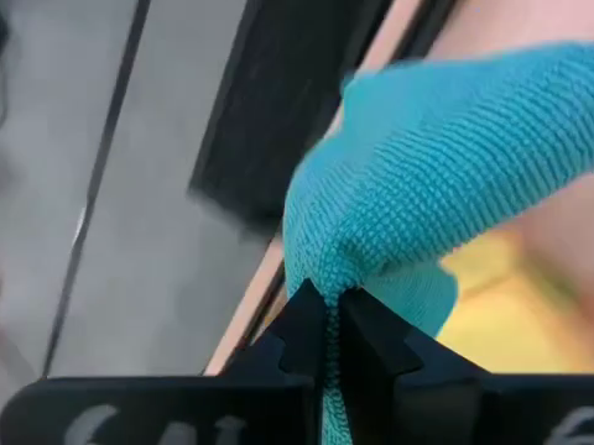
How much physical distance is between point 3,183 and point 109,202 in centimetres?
102.7

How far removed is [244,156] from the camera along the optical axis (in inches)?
28.82

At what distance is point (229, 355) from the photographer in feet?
1.40

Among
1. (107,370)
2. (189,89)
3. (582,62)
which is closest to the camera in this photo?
(582,62)

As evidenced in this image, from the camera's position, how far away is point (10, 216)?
2.37m

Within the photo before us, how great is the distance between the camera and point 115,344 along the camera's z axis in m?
1.99

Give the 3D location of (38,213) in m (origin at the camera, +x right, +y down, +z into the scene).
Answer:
(-1.457, -0.053, 2.210)

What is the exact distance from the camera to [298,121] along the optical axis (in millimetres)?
664

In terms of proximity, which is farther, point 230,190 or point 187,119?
point 187,119

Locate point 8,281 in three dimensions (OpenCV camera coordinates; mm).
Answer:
(-1849, 375, 2490)

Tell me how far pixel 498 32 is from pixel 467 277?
0.579ft

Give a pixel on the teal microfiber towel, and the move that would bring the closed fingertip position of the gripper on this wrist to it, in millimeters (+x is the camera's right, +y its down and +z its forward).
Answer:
[447,161], offset (28, -35, -13)

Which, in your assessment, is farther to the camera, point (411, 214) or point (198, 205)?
point (198, 205)

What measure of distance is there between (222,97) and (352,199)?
0.69 metres

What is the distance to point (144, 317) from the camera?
1850mm

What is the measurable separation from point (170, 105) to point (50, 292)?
1422 mm

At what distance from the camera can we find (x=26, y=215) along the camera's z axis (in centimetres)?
228.1

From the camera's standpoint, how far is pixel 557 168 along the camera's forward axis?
93mm
